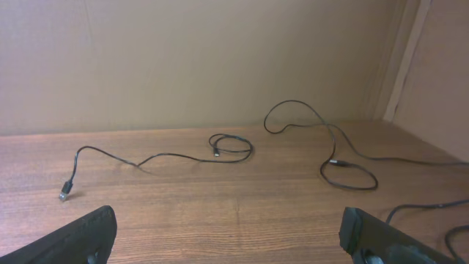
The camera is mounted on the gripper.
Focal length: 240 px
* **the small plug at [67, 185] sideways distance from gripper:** left 268 millimeters
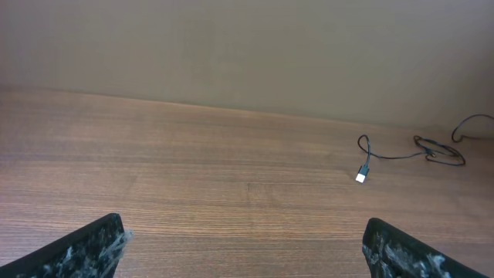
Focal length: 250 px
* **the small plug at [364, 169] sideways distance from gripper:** right 212 millimeters
